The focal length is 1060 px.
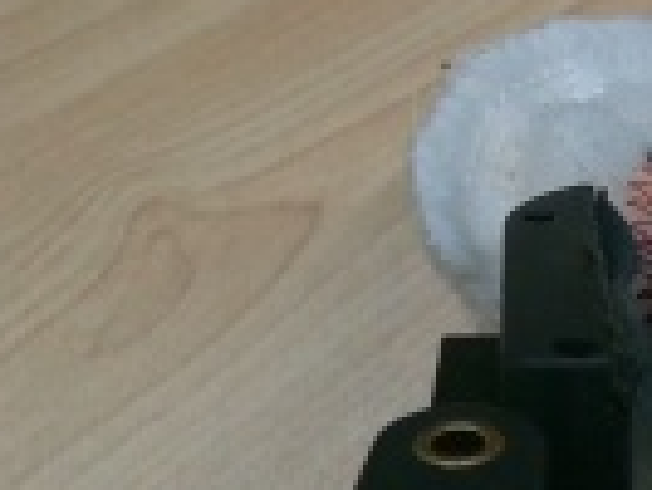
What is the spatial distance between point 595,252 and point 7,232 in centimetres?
10.3

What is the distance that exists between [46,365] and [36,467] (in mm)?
15

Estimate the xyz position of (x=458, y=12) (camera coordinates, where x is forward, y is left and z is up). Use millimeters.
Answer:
(179, -23, 39)

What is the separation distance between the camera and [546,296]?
0.090 metres

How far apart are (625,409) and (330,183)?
0.090 m

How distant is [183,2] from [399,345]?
75 mm

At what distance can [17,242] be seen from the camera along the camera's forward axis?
0.170 m

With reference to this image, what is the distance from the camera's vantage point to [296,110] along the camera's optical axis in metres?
0.174

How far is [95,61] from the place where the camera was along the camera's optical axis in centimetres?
18.6

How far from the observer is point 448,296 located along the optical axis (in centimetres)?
15.2

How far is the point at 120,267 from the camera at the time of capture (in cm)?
16.5

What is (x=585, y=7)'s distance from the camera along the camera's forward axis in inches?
6.87

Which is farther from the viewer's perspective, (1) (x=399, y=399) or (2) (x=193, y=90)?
(2) (x=193, y=90)

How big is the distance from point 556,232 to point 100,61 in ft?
0.350

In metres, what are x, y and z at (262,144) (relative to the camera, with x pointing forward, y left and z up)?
(0.172, 0.009, 0.015)

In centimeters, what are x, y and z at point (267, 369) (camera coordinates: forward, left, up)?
(15.2, 0.7, -1.7)

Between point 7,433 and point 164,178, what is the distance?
0.044m

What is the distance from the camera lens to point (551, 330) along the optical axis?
8.5cm

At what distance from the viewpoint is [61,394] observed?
15.5 centimetres
